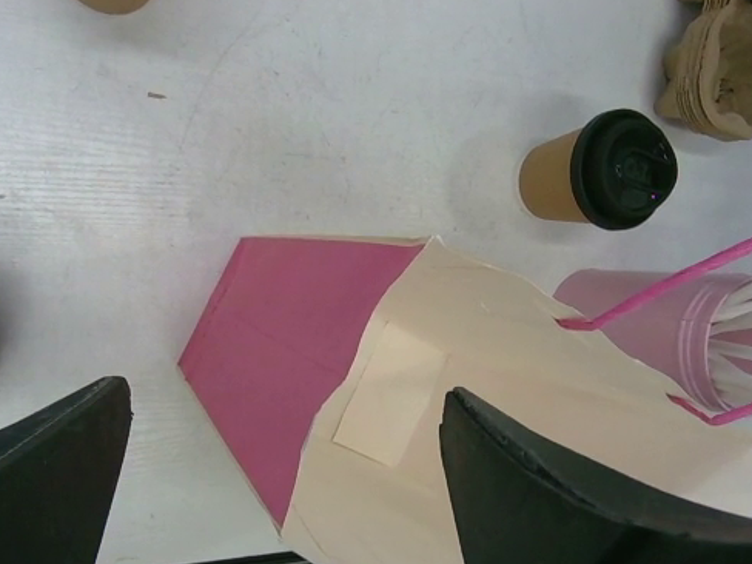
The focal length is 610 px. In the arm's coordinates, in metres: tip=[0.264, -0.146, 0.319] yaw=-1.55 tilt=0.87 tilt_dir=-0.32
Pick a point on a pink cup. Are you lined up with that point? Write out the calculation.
Pink cup: at (664, 333)
Going straight down, the gripper lands at: (145, 318)
Error right in the picture ≈ 0.358 m
Error up in the picture ≈ -0.009 m
Picture right, in the arm's axes = (cos(yaw), sin(yaw)) = (cos(-1.55), sin(-1.55)) = (0.021, -1.000)
Picture up, in the arm's axes = (-sin(yaw), cos(yaw)) = (1.000, 0.021)
Move = error right · picture right + error up · picture up = 0.358 · (0.021, -1.000) + (-0.009) · (1.000, 0.021) = (-0.001, -0.358) m
Target = tip + move = (0.264, -0.146) + (-0.001, -0.358) = (0.263, -0.504) m
Distance to move = √((-0.001)² + (-0.358)²) = 0.358 m
Lined up (within 0.02 m)? 0.358 ≥ 0.02, so no
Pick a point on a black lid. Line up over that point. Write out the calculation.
Black lid: at (623, 161)
Going straight down, the gripper lands at: (145, 318)
Error right in the picture ≈ 0.329 m
Error up in the picture ≈ 0.116 m
Picture right, in the arm's axes = (cos(yaw), sin(yaw)) = (cos(-1.55), sin(-1.55)) = (0.021, -1.000)
Picture up, in the arm's axes = (-sin(yaw), cos(yaw)) = (1.000, 0.021)
Move = error right · picture right + error up · picture up = 0.329 · (0.021, -1.000) + 0.116 · (1.000, 0.021) = (0.123, -0.327) m
Target = tip + move = (0.264, -0.146) + (0.123, -0.327) = (0.387, -0.473) m
Distance to move = √(0.123² + (-0.327)²) = 0.349 m
Lined up already (within 0.02 m)? 0.349 ≥ 0.02, so no
